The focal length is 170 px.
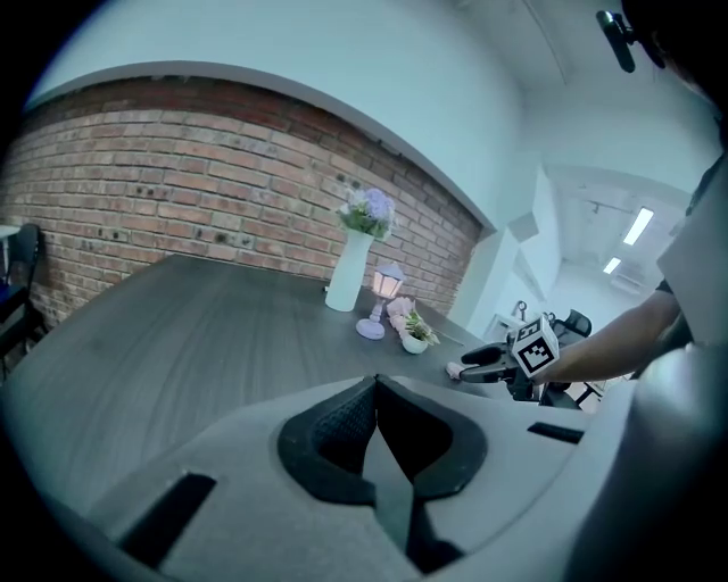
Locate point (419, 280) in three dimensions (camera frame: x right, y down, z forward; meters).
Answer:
(0.315, -0.072, 1.041)

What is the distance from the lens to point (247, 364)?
0.676ft

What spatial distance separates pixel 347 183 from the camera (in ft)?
2.12

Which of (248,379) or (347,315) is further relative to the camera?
(347,315)

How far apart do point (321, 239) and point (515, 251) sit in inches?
61.46

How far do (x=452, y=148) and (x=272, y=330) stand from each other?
1037 millimetres

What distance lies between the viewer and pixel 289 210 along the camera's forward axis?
0.59 m

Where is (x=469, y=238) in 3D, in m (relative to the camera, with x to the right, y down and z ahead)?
(0.748, -0.400, 1.141)

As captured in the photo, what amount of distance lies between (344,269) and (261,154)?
538 mm

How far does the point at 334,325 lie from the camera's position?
0.41m

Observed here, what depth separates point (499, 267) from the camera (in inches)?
44.99

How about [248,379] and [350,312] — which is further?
[350,312]

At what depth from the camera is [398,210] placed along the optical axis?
801mm

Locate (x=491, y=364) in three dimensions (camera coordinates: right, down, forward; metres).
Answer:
(0.243, 0.144, 0.281)

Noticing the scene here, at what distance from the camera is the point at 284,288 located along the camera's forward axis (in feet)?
1.69

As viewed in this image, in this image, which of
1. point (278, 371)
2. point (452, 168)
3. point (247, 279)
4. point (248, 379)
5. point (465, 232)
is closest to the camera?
point (248, 379)

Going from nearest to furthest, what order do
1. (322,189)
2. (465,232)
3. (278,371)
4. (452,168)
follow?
1. (278,371)
2. (322,189)
3. (452,168)
4. (465,232)

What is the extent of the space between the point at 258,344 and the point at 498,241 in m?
1.47

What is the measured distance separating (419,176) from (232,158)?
83.4cm

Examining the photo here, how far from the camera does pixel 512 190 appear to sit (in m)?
0.94

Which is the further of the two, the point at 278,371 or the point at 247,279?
the point at 247,279

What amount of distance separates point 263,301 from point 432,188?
0.98 metres

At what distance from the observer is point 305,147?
515mm
